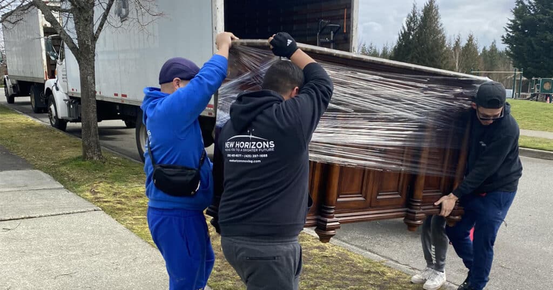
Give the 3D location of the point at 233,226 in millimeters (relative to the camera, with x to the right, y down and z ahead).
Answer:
(-194, 365, 2016)

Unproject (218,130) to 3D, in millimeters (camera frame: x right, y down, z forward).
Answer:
(-346, -86, 2717)

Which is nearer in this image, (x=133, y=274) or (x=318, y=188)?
(x=318, y=188)

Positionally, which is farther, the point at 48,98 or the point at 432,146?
the point at 48,98

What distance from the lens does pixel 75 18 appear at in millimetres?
7215

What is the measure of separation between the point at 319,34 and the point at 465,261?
4.78 meters

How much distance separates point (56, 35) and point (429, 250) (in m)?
11.4

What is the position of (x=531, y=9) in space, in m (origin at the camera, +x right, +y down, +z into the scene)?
(23.27, -12.34, 41.16)

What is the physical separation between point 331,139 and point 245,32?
257 inches

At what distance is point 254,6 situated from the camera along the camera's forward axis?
838 centimetres

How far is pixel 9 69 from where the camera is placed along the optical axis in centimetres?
1897

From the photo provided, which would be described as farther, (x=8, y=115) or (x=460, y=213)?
(x=8, y=115)

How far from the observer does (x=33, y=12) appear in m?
13.9

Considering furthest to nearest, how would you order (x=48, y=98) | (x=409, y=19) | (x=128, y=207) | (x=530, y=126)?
1. (x=409, y=19)
2. (x=530, y=126)
3. (x=48, y=98)
4. (x=128, y=207)

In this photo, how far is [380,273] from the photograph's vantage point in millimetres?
3848

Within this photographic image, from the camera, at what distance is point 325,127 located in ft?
8.74

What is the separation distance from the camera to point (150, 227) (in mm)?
2373

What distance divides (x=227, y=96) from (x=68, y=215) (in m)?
3.22

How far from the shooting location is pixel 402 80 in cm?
283

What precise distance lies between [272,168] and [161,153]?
699 millimetres

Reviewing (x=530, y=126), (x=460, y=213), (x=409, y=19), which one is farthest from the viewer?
(x=409, y=19)

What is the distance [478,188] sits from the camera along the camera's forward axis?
3.08m

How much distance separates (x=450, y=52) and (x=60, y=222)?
1546 inches
